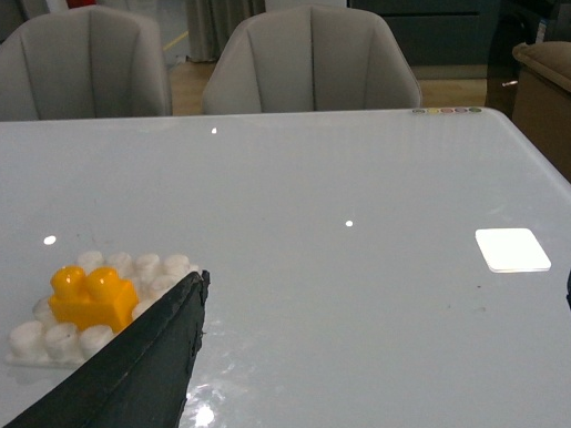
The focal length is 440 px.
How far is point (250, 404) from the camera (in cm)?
35.4
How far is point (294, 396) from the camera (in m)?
0.360
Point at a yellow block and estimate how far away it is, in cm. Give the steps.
Location: (88, 295)
Endpoints: (92, 326), (95, 269)
Span in the image = √((95 − 92)² + (326 − 269)²) = 57 px
True span ≈ 5.0 cm
Distance = focal length × true span / span in the image = 440 × 5.0 / 57 = 38.6 cm
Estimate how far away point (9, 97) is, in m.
1.024
